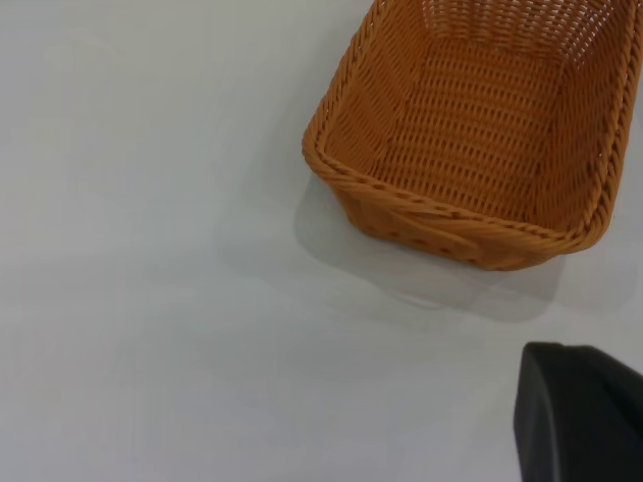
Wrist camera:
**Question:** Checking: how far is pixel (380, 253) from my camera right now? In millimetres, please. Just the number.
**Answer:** 472

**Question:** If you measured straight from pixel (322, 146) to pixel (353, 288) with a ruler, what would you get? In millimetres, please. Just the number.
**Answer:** 112

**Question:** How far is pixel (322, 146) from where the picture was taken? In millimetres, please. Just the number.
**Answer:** 403

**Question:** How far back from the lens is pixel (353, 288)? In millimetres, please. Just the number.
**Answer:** 456

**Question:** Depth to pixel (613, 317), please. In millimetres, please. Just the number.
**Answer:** 446

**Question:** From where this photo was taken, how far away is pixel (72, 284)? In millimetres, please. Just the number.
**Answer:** 457

